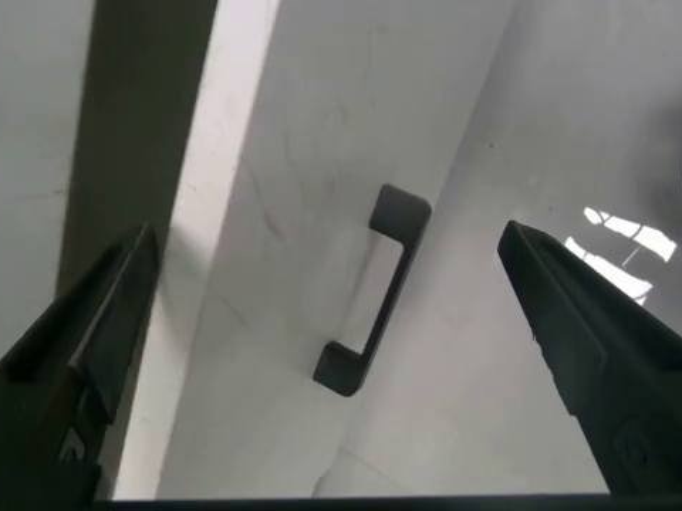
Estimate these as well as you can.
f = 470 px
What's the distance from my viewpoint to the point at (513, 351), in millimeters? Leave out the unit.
633
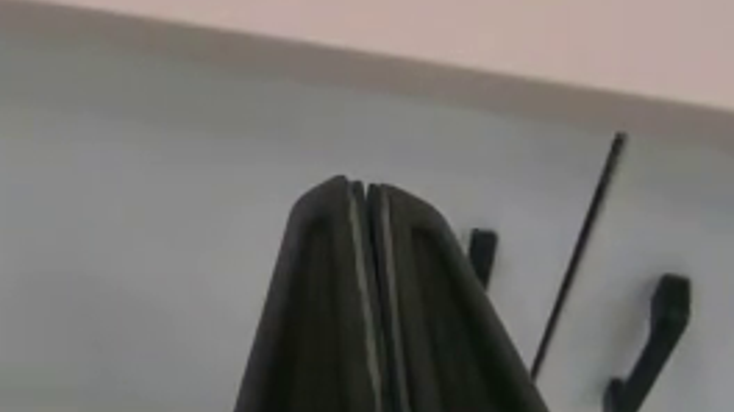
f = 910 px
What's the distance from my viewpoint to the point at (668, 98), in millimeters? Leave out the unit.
343
